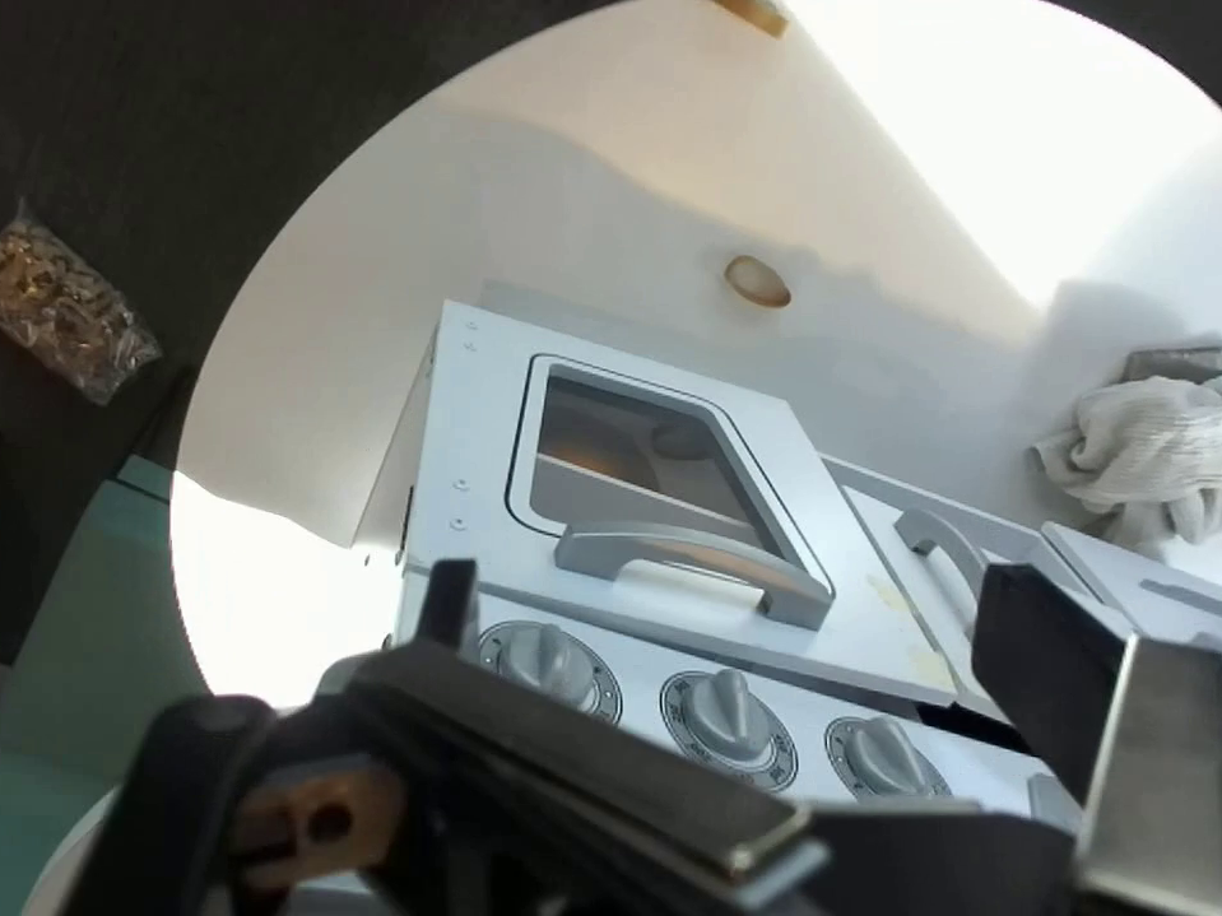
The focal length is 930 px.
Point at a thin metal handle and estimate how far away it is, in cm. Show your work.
Position in the image: (599, 545)
Edge pixels: (563, 533), (832, 598)
Apparent size = sqrt((832 - 563)^2 + (598 - 533)^2) = 277 px
Actual size: about 12.5 cm
Distance from the camera = focal length * actual size / apparent size = 930 * 12.5 / 277 = 42.0 cm
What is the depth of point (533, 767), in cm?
8.7
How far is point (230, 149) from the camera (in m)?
1.28
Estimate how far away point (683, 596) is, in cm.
40.3
